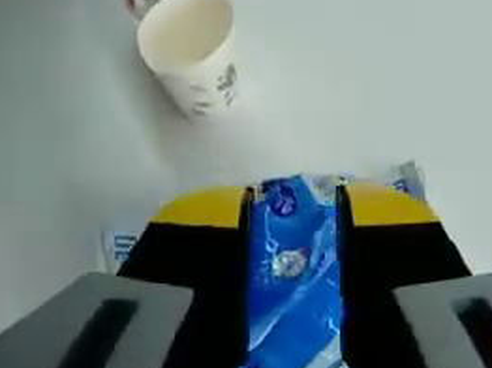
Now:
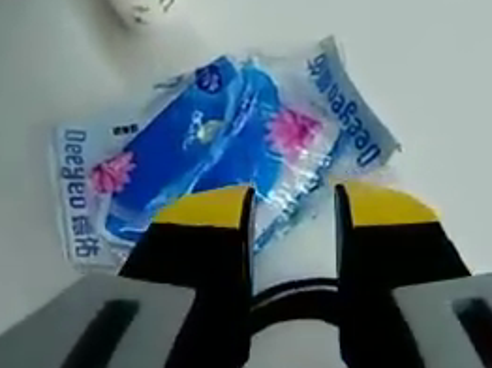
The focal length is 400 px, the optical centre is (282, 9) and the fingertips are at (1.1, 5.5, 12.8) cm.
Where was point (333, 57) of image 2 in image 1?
[416, 190]
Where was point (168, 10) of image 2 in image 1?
[231, 102]
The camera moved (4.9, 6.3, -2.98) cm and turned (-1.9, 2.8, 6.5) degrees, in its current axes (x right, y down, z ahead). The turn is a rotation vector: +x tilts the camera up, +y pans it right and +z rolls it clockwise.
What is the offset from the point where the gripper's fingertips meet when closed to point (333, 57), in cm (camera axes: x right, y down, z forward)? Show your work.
Same point in image 1: (416, 190)
Lens distortion: too large to triangulate
Depth by eye ~ 25.3 cm
Right of the camera = (x - centre x) * depth / focal length = (333 - 282) * 25.3 / 400 = 3.2 cm
Down from the camera = (y - centre y) * depth / focal length = (57 - 9) * 25.3 / 400 = 3.0 cm
Offset = (right, down, depth) - fingertips = (3.2, 3.0, 25.3) - (1.1, 5.5, 12.8) = (2.1, -2.5, 12.5) cm
Between the fingers? no
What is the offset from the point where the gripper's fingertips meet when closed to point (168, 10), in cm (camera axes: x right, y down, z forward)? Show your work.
Same point in image 1: (231, 102)
Lens distortion: small
With the camera's turn undone = (231, 102) rotated by (1.9, -2.8, -6.5) degrees = (222, 95)
Parallax in y = 95 - 10 = 85 px
Pixels from centre = 95 - 9 = 86 px
Depth = (focal length * move down - pixels from centre * move ahead) / parallax = (400 * 6.3 - 86 * (-2.98)) / 85 = (2520 - (-256.28)) / 85 = 2776.28 / 85 = 32.7 cm
Right of the camera ~ -9.6 cm
Down from the camera ~ 0.0 cm
Offset = (right, down, depth) - fingertips = (-9.6, 0.0, 32.7) - (1.1, 5.5, 12.8) = (-10.7, -5.5, 19.9) cm
Between the fingers? no
